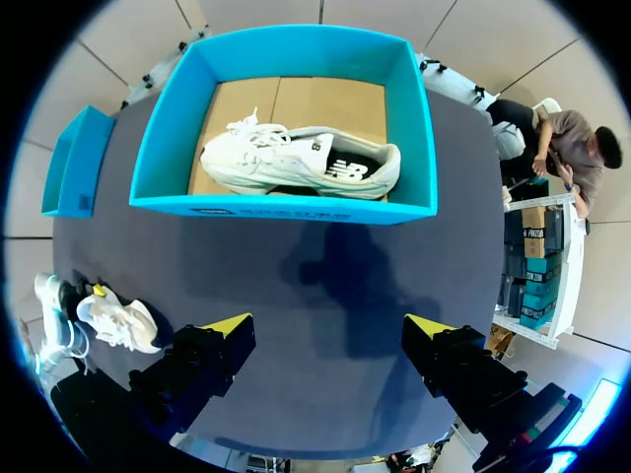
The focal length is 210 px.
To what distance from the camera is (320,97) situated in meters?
0.319

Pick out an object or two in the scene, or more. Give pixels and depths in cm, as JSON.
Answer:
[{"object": "white trainer", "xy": [301, 163], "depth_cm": 20.5}]

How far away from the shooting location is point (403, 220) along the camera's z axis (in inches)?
9.96

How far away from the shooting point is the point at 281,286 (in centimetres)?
32.5

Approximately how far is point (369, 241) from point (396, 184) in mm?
102

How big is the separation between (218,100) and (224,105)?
0.089ft

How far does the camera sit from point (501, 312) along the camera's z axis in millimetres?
999

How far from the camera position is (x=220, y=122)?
1.001ft

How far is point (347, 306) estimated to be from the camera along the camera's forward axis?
0.334 metres

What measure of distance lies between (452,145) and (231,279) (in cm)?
50.3

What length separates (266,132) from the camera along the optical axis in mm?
225

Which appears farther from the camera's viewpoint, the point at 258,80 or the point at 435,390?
the point at 258,80

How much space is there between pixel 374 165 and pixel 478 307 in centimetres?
37.9

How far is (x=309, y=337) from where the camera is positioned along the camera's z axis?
1.080ft

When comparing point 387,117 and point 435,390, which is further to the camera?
point 387,117

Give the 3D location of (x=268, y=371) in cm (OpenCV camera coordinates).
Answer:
(-11.3, 24.1, 32.4)

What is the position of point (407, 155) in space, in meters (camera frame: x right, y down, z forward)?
(0.108, -0.120, 0.253)

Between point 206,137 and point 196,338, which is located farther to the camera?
point 206,137
